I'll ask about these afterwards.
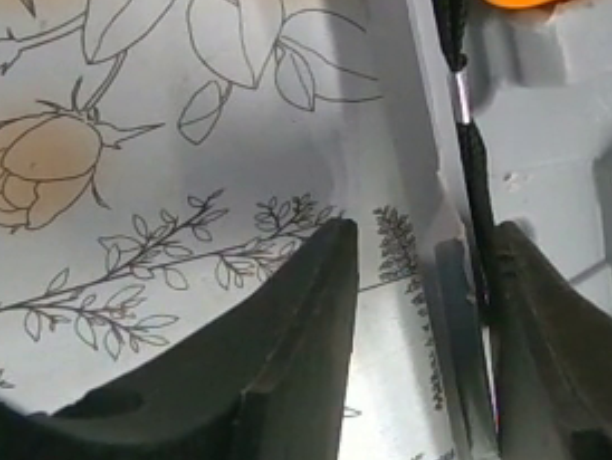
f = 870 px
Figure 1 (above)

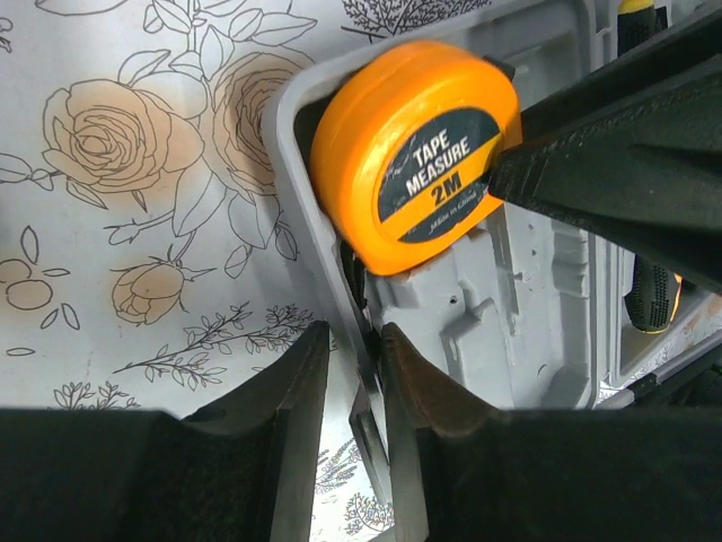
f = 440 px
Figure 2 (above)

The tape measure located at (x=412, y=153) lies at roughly 0.105 m from the camera.
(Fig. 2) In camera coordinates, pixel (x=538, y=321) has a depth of 0.203 m.
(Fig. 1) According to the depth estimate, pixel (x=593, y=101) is 0.153 m from the camera.
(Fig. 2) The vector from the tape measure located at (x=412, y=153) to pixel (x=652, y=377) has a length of 0.319 m.
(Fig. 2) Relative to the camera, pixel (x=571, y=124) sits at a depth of 0.108 m.
